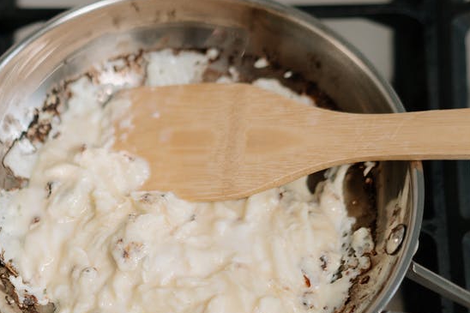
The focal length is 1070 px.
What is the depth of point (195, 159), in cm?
46.1
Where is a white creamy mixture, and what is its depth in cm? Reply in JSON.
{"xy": [168, 251], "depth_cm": 44.5}
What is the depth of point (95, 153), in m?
0.464
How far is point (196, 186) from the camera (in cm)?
45.9
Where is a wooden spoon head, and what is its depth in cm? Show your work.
Pixel: (217, 137)
Opposite edges: (114, 127), (324, 156)
Apparent span = √((324 − 114)² + (156 − 127)²) = 212 px
Actual span ≈ 9.1 cm
Distance = focal length × actual span / apparent span = 1070 × 9.1 / 212 = 45.9 cm
